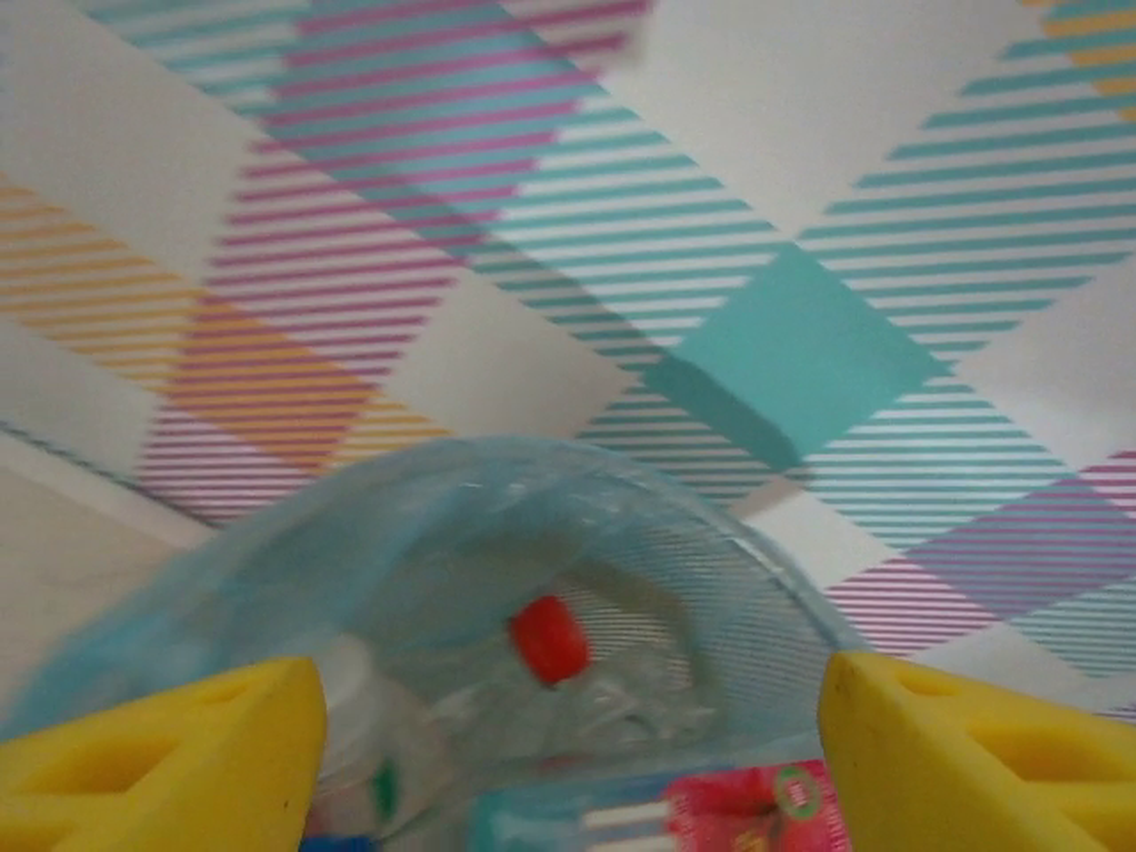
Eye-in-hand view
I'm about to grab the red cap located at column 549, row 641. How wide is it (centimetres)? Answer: ~2.5cm
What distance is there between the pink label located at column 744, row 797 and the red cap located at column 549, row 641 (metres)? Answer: ~0.086m
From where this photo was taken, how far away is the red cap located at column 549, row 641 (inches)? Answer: ~10.0in
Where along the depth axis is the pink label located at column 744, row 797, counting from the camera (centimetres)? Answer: ~19.0cm
